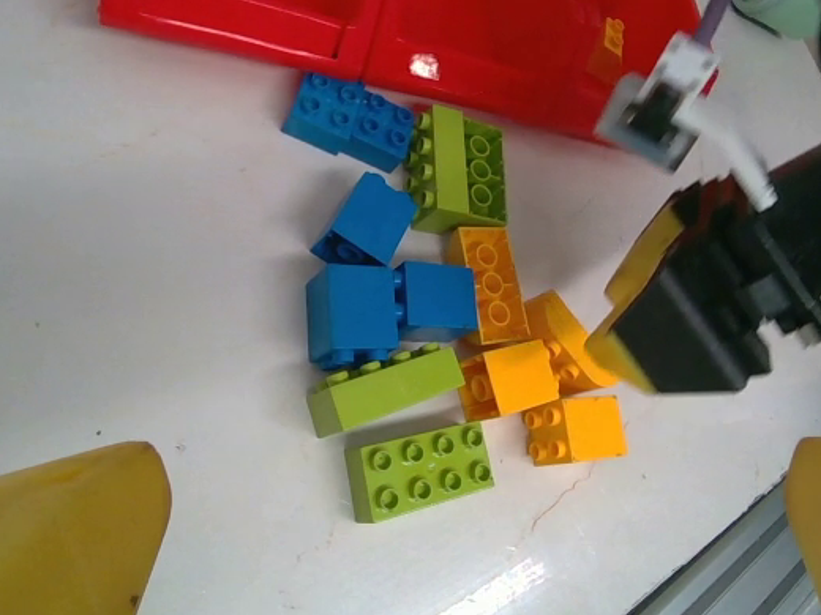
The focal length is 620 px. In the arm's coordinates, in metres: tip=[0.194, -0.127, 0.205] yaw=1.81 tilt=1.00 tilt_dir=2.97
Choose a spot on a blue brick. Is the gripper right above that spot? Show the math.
Blue brick: pixel (367, 231)
Going straight down, the gripper lands at: (218, 511)
Error right in the picture: about 0.043 m
Error up in the picture: about 0.120 m
Picture right, in the arm's axes = (cos(yaw), sin(yaw)) = (cos(1.81), sin(1.81)) = (-0.237, 0.972)
Picture up, in the arm's axes = (-sin(yaw), cos(yaw)) = (-0.972, -0.237)
Move = error right * picture right + error up * picture up = 0.043 * (-0.237, 0.972) + 0.120 * (-0.972, -0.237) = (-0.127, 0.013) m
Goal = tip + move = (0.194, -0.127) + (-0.127, 0.013) = (0.067, -0.114) m
Length of the move = sqrt((-0.127)^2 + 0.013^2) = 0.128 m
Lined up (within 0.02 m)? 0.128 >= 0.02, so no
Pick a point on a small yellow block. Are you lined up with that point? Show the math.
Small yellow block: pixel (570, 431)
Going straight down, the gripper lands at: (218, 511)
Error right in the picture: about 0.158 m
Error up in the picture: about 0.038 m
Picture right, in the arm's axes = (cos(yaw), sin(yaw)) = (cos(1.81), sin(1.81)) = (-0.237, 0.972)
Picture up, in the arm's axes = (-sin(yaw), cos(yaw)) = (-0.972, -0.237)
Move = error right * picture right + error up * picture up = 0.158 * (-0.237, 0.972) + 0.038 * (-0.972, -0.237) = (-0.074, 0.145) m
Goal = tip + move = (0.194, -0.127) + (-0.074, 0.145) = (0.120, 0.018) m
Length of the move = sqrt((-0.074)^2 + 0.145^2) = 0.163 m
Lined up (within 0.02 m)? 0.163 >= 0.02, so no
